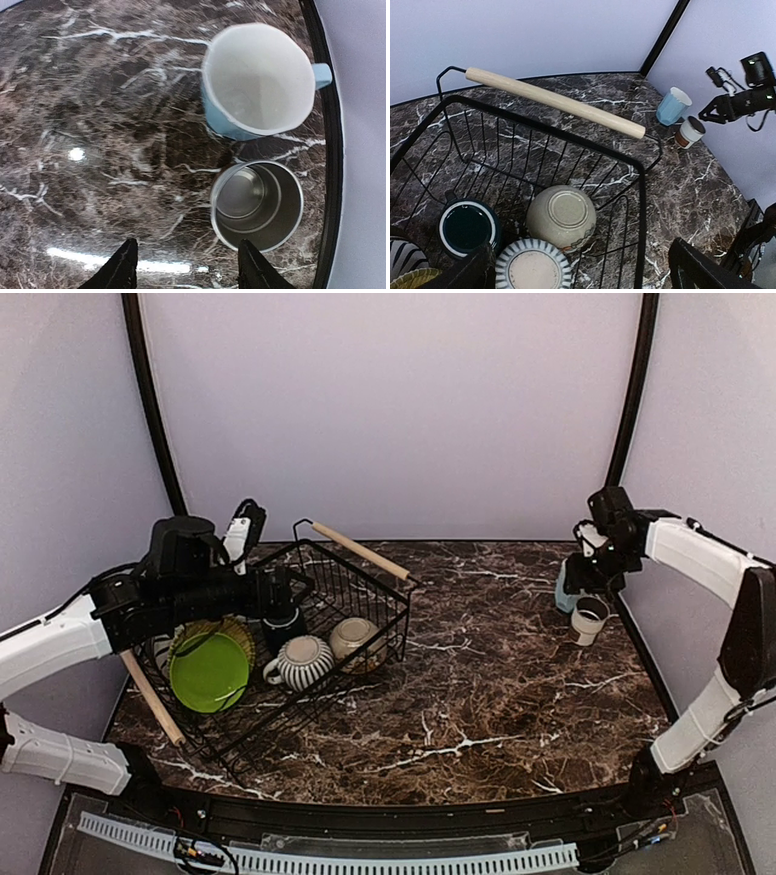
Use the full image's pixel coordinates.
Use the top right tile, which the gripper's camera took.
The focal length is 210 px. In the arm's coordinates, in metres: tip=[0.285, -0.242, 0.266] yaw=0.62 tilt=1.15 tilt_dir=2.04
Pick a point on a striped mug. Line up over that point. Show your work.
Striped mug: pixel (533, 266)
Going straight down, the gripper lands at: (540, 275)
Offset right in the picture ≈ -0.008 m
Offset up in the picture ≈ 0.009 m
Picture right, in the arm's axes = (cos(yaw), sin(yaw)) = (cos(0.62), sin(0.62)) = (0.814, 0.581)
Picture up, in the arm's axes = (-sin(yaw), cos(yaw)) = (-0.581, 0.814)
Move = offset right * picture right + offset up * picture up = -0.008 * (0.814, 0.581) + 0.009 * (-0.581, 0.814) = (-0.012, 0.003) m
New position = tip + move = (0.285, -0.242) + (-0.012, 0.003) = (0.273, -0.239) m
Length of the move = sqrt((-0.012)^2 + 0.003^2) = 0.012 m
Lined up before the move (within 0.02 m)? 0.012 < 0.02, so yes
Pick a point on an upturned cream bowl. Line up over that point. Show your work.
Upturned cream bowl: pixel (562, 215)
Going straight down, the gripper lands at: (540, 275)
Offset right in the picture ≈ 0.028 m
Offset up in the picture ≈ 0.086 m
Picture right, in the arm's axes = (cos(yaw), sin(yaw)) = (cos(0.62), sin(0.62)) = (0.814, 0.581)
Picture up, in the arm's axes = (-sin(yaw), cos(yaw)) = (-0.581, 0.814)
Move = offset right * picture right + offset up * picture up = 0.028 * (0.814, 0.581) + 0.086 * (-0.581, 0.814) = (-0.027, 0.086) m
New position = tip + move = (0.285, -0.242) + (-0.027, 0.086) = (0.258, -0.156) m
Length of the move = sqrt((-0.027)^2 + 0.086^2) = 0.090 m
Lined up before the move (within 0.02 m)? 0.090 >= 0.02, so no
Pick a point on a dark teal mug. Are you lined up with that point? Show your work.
Dark teal mug: pixel (467, 227)
Going straight down, the gripper lands at: (540, 275)
Offset right in the picture ≈ -0.091 m
Offset up in the picture ≈ 0.041 m
Picture right, in the arm's axes = (cos(yaw), sin(yaw)) = (cos(0.62), sin(0.62)) = (0.814, 0.581)
Picture up, in the arm's axes = (-sin(yaw), cos(yaw)) = (-0.581, 0.814)
Move = offset right * picture right + offset up * picture up = -0.091 * (0.814, 0.581) + 0.041 * (-0.581, 0.814) = (-0.098, -0.019) m
New position = tip + move = (0.285, -0.242) + (-0.098, -0.019) = (0.187, -0.261) m
Length of the move = sqrt((-0.098)^2 + (-0.019)^2) = 0.100 m
Lined up (within 0.02 m)? 0.100 >= 0.02, so no
